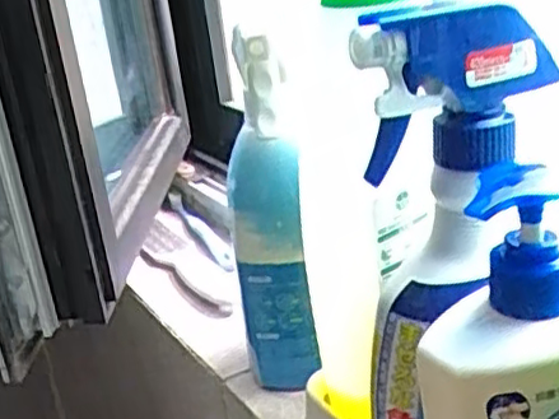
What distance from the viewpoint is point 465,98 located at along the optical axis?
32.7 cm

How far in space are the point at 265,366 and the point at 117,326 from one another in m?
0.56

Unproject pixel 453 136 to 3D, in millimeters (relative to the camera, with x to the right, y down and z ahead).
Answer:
(72, -30, 334)

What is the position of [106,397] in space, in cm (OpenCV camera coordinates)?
(-25.5, 27.8, 118.4)

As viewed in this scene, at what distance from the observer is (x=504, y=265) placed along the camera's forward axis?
296 mm

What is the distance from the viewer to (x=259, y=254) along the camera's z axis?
48.9 centimetres

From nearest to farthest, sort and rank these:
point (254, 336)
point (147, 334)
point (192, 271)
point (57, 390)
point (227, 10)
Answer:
point (254, 336) → point (192, 271) → point (227, 10) → point (147, 334) → point (57, 390)

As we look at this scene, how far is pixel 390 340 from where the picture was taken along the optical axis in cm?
35.1

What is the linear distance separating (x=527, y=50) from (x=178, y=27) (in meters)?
0.75

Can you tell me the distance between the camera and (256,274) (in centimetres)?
49.6

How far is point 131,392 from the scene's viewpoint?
1.17m

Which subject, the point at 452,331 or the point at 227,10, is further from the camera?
the point at 227,10

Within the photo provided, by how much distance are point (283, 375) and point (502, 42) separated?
0.898 feet

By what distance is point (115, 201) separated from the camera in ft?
2.10

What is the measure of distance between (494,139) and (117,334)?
0.80 metres

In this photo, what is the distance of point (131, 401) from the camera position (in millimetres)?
1186

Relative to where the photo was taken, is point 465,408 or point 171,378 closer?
point 465,408

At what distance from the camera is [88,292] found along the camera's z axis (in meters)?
0.54

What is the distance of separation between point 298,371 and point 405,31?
0.27 metres

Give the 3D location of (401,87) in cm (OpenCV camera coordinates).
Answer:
(4.8, -4.8, 31.8)

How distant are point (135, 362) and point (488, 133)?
86.5 centimetres

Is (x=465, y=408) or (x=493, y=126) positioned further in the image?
(x=493, y=126)

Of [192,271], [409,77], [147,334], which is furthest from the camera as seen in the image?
[147,334]
